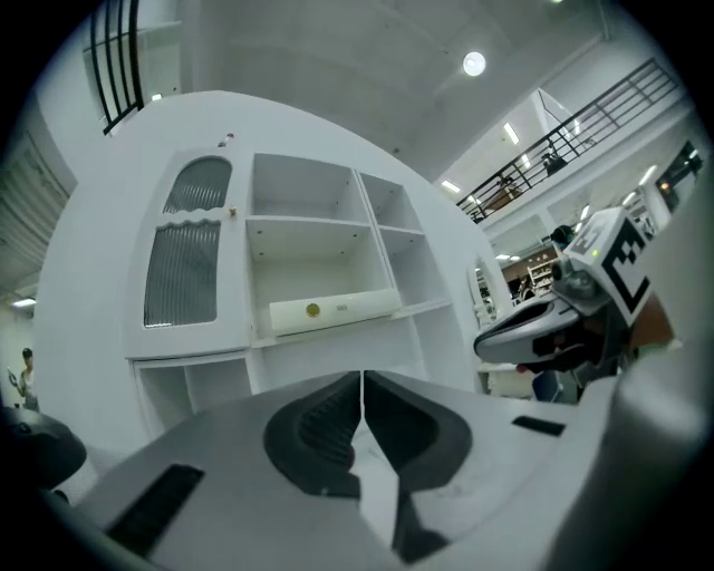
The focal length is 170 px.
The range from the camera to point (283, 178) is 594 millimetres.
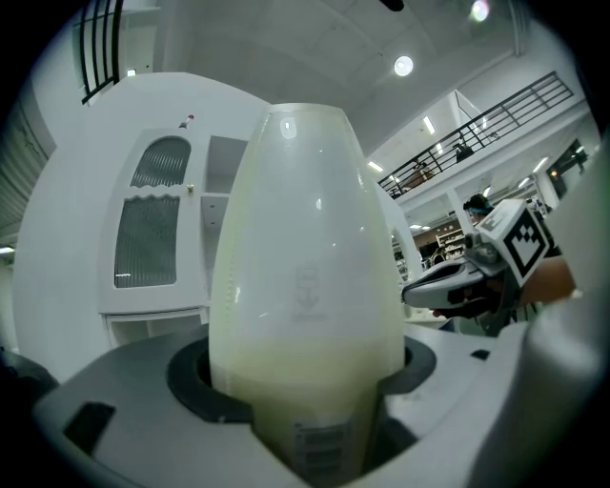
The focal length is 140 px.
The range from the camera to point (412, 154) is 3845 millimetres.
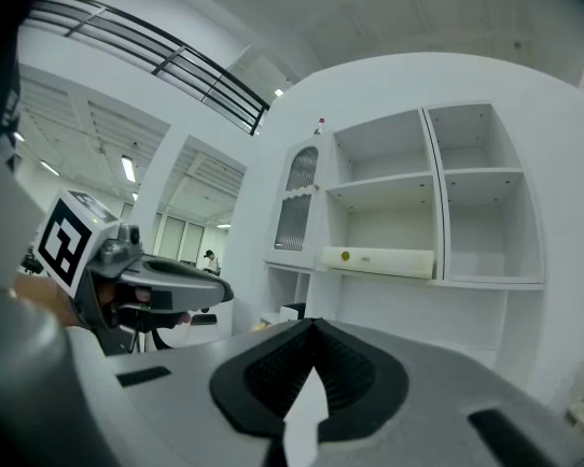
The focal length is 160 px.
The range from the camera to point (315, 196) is 644 millimetres.
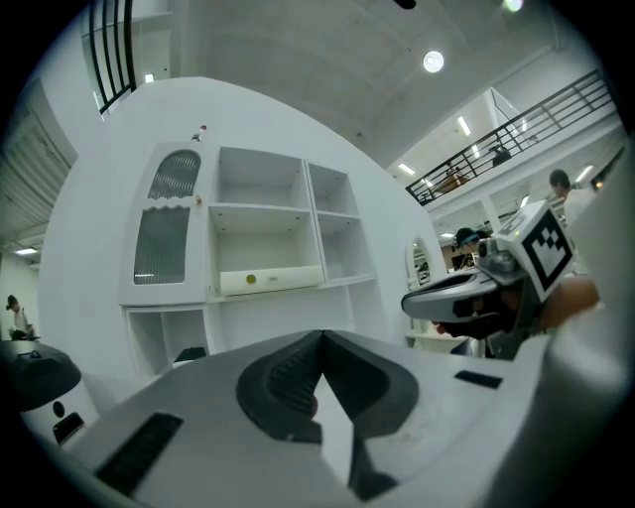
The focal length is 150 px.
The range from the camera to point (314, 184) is 868 millimetres.
